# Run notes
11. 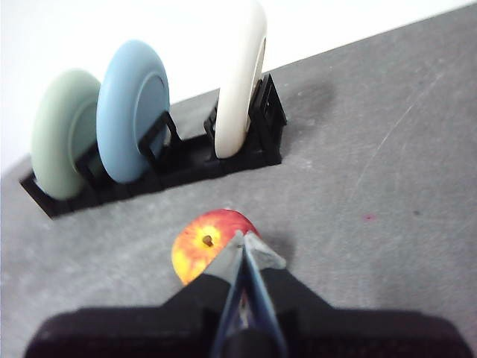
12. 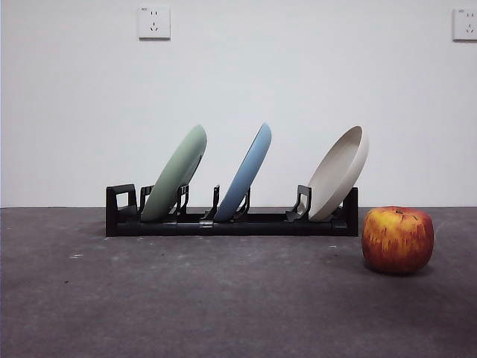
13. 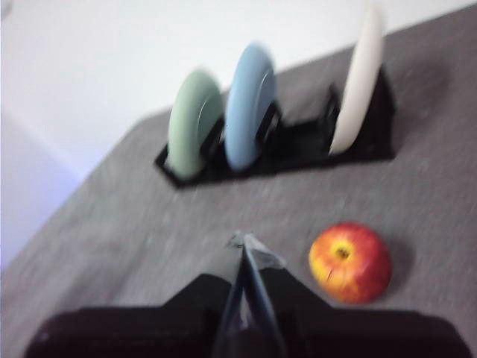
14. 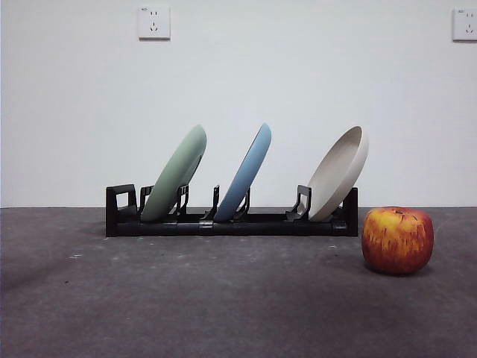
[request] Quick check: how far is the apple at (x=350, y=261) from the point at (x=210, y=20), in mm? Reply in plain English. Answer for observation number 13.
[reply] ~701 millimeters
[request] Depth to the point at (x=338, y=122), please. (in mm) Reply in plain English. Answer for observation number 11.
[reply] Approximately 447 millimeters.
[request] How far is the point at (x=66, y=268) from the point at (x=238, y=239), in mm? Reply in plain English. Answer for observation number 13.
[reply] ~649 millimeters
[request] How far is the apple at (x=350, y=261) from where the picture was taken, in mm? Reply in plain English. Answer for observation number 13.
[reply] Roughly 295 millimeters.
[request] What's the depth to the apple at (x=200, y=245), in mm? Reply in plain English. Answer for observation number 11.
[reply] It's roughly 253 millimeters from the lens.
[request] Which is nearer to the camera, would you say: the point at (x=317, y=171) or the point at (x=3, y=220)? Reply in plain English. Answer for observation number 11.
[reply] The point at (x=317, y=171), it seems.
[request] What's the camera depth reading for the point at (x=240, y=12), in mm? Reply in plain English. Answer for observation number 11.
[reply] Its depth is about 349 millimeters.
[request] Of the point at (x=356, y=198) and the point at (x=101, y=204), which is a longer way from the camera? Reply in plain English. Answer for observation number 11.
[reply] the point at (x=101, y=204)
